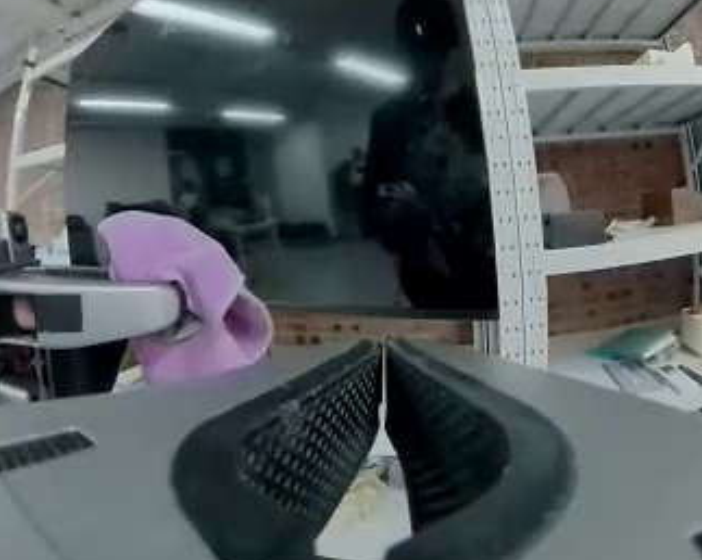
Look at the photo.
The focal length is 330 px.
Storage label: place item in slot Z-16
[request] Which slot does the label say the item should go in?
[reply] Slot Z-16
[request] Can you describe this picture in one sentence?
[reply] A gripper's black textured jaws are in the foreground, while another gripper at the left holds a purple cloth in front of a glossy dark screen, with white metal shelves and a brick wall behind.
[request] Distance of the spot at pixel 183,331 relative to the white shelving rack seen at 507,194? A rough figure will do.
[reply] 70 cm
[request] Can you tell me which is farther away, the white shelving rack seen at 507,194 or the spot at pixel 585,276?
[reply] the spot at pixel 585,276
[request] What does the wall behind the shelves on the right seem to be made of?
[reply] It seems to be made of brick.
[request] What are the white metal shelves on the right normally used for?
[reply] They are used for storing and organizing items.
